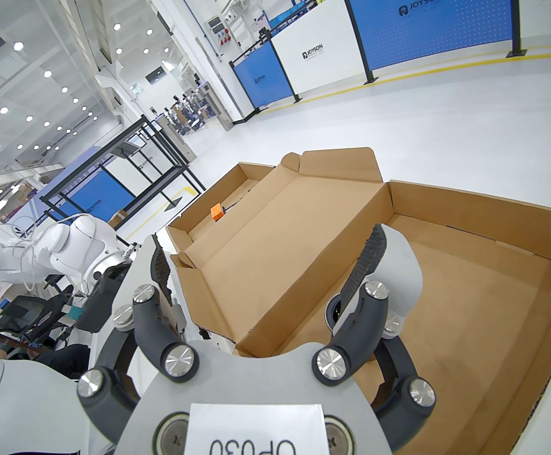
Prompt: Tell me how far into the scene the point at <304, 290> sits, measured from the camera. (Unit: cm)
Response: Depth: 27 centimetres.

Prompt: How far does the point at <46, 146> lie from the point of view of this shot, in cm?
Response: Looks like 417 centimetres.

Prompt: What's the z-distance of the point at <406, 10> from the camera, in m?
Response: Looks like 1.72 metres.

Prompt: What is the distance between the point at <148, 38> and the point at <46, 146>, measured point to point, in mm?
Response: I get 3230 millimetres.

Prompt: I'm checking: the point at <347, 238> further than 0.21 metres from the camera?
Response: Yes

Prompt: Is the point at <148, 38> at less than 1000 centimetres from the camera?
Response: Yes

